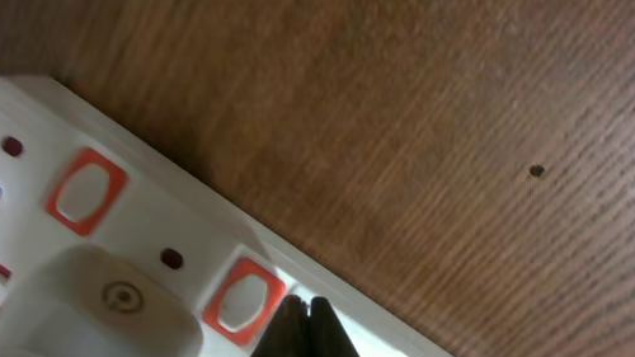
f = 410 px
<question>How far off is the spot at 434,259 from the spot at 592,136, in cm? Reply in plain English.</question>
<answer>Straight-line distance, the spot at 592,136 to the spot at 434,259: 5.7 centimeters.</answer>
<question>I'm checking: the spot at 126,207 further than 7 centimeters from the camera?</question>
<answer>Yes</answer>
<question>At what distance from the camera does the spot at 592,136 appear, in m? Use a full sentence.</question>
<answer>The spot at 592,136 has a depth from the camera of 0.116 meters.</answer>
